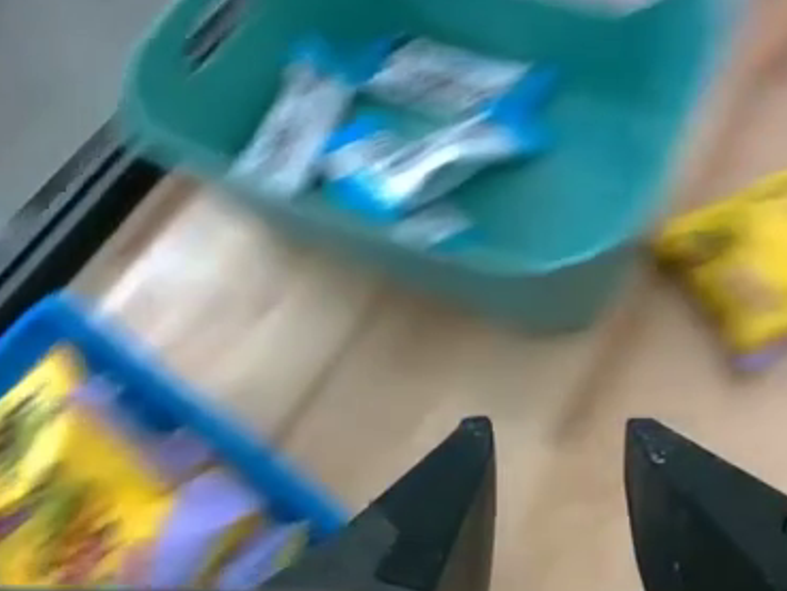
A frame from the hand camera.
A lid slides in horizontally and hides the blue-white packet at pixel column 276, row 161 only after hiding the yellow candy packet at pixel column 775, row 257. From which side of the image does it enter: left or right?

right

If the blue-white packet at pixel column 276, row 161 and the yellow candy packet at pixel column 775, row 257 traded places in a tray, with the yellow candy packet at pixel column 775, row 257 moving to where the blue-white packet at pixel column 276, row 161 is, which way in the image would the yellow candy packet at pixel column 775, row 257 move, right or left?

left

